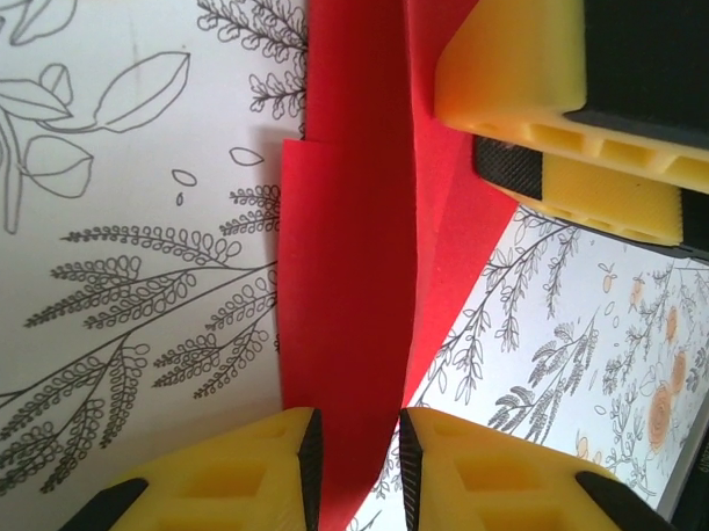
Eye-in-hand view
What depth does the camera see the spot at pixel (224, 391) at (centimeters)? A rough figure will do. 9 cm.
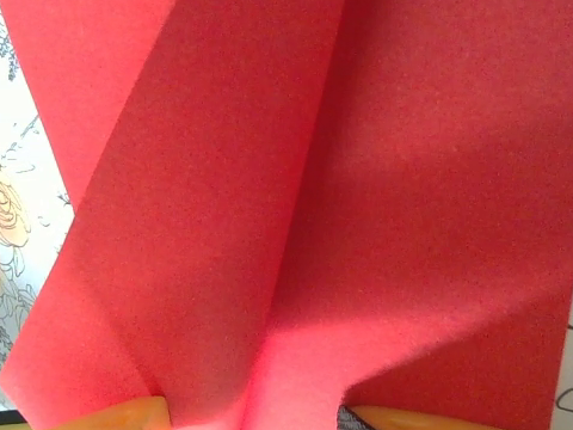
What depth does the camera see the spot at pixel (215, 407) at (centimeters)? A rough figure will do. 9 cm.
